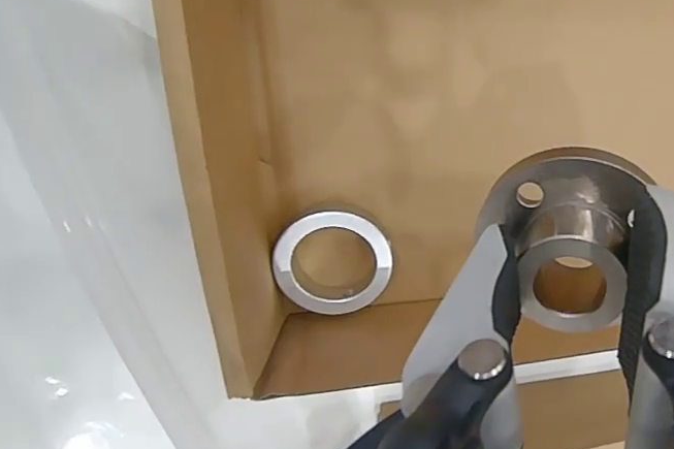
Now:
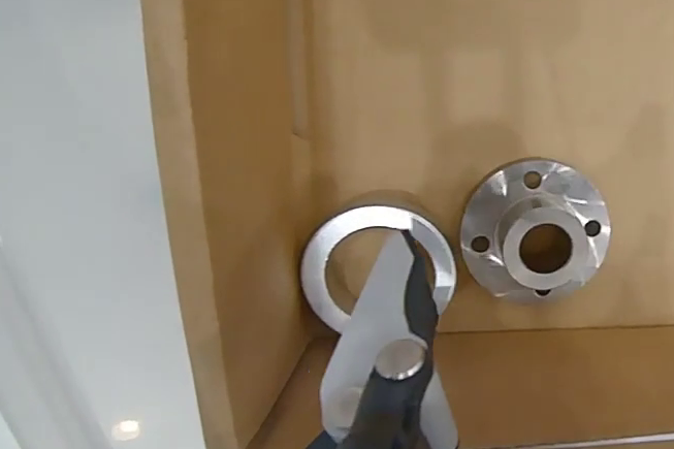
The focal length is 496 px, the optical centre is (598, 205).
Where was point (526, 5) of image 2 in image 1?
[435, 53]
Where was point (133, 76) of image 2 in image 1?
[126, 127]
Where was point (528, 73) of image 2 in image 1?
[441, 104]
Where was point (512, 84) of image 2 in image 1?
[429, 113]
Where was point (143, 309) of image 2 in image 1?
[145, 307]
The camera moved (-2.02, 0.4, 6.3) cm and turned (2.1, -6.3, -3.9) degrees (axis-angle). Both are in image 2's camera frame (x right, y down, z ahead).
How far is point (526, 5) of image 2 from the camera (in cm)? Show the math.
In image 1: (435, 53)
Lens distortion: small
Without the rotation = (435, 53) rotated by (-2.1, 6.3, 3.9) degrees = (504, 68)
Disparity in y = 68 - 5 = 63 px
Pixels from centre = 68 - 205 = -137 px
Depth = (focal length * move down - pixels from centre * move ahead) / disparity = (496 * 0.4 - (-137) * 6.3) / 63 = (198.4 - (-863.1)) / 63 = 1061.5 / 63 = 16.8 cm
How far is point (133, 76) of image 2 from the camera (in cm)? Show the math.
In image 1: (126, 127)
Lens distortion: too large to triangulate
Depth by eye ~ 14.6 cm
